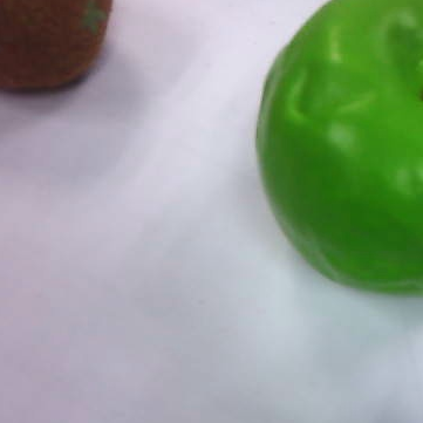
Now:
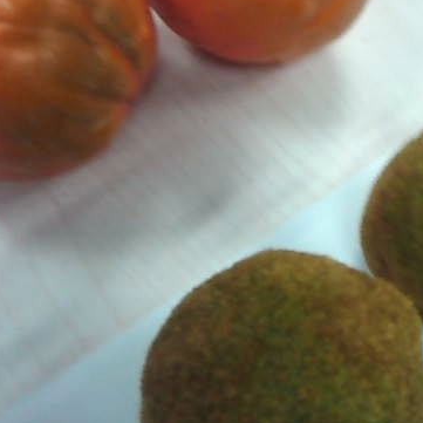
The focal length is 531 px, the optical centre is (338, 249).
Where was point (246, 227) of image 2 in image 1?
out of view
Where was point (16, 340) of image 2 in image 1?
out of view
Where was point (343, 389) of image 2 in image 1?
out of view
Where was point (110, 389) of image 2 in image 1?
out of view
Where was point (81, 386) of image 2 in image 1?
out of view
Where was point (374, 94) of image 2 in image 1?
out of view
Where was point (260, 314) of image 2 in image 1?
out of view
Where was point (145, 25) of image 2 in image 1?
out of view
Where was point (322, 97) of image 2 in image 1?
out of view
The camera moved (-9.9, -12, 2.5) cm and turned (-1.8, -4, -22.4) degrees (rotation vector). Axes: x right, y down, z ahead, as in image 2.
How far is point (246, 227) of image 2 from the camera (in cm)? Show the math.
Match in image 1: out of view, so can't triangulate
Depth ≈ 16.6 cm
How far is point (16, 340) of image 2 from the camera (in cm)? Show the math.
Match in image 1: out of view, so can't triangulate
Depth ≈ 14.2 cm
